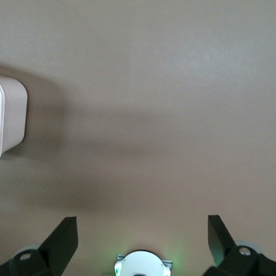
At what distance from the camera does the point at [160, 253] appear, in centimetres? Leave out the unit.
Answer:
72.4
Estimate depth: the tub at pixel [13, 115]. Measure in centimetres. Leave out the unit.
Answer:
57.5
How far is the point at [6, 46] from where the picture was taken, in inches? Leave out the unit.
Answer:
25.0
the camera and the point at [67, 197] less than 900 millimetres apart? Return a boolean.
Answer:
true
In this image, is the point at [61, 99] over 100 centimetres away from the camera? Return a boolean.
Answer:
false
